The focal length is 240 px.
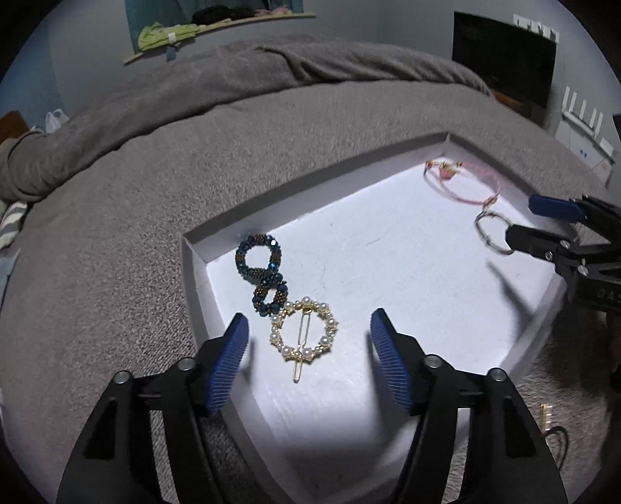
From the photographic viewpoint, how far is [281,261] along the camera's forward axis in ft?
0.562

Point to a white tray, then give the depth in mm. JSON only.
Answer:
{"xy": [388, 279], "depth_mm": 154}

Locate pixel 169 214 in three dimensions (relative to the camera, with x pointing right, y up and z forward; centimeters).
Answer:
(-14.9, 4.4, 21.9)

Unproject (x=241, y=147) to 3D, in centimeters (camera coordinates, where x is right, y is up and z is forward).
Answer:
(-9.3, 14.7, 28.9)

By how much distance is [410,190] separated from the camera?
204 mm

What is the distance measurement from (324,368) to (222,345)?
0.063 m

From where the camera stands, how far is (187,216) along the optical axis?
0.213m

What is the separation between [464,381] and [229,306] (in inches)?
5.58

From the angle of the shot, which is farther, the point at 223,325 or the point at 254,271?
the point at 254,271

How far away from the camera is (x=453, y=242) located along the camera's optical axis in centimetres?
16.5

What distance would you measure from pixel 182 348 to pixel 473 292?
204 millimetres

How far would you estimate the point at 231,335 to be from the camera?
97mm

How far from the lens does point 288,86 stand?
1.495ft

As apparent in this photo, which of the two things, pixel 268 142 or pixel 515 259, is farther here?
pixel 268 142

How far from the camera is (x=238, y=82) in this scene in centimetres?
42.3

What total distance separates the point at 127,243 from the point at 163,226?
0.051 m

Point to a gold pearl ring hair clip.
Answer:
[304, 335]

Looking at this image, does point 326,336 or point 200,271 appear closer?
point 326,336

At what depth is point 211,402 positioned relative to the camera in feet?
0.208
